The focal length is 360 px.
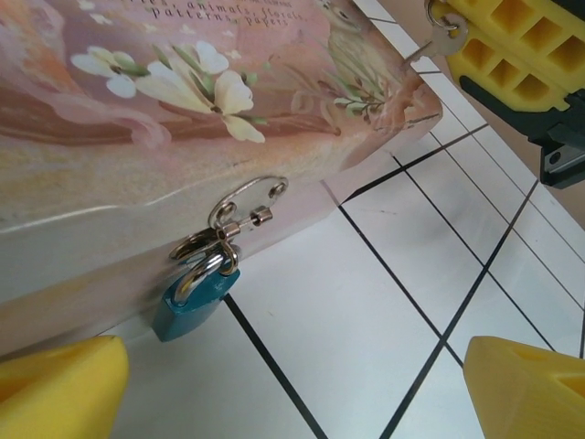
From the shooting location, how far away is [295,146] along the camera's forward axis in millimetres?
85

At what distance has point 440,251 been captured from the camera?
25.4 centimetres

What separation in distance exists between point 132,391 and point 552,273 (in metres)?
0.37

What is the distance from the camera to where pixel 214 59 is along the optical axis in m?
0.09

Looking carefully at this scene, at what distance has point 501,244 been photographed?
31.4cm

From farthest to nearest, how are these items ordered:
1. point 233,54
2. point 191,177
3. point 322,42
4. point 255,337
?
point 255,337, point 322,42, point 233,54, point 191,177

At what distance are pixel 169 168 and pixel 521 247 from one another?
35.9cm

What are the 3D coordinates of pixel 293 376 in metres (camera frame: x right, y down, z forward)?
(0.001, 0.062, 0.146)

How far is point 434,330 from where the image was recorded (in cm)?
20.6

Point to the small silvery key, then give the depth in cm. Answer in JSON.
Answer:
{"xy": [437, 43], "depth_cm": 14.2}

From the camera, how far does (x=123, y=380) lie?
0.10m

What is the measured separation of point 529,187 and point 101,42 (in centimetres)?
49.9

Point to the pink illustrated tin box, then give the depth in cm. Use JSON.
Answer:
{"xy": [183, 110], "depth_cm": 7.2}

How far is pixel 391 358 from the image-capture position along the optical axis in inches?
7.00

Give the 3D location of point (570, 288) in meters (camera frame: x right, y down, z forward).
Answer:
(0.267, 0.064, 0.341)

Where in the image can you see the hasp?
(247,206)

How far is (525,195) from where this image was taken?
41.9cm

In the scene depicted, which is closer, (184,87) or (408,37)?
(184,87)

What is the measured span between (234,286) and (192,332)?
0.03 metres

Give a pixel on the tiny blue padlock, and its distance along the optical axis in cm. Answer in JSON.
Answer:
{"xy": [196, 297], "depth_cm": 10.6}

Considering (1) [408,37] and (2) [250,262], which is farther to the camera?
(1) [408,37]
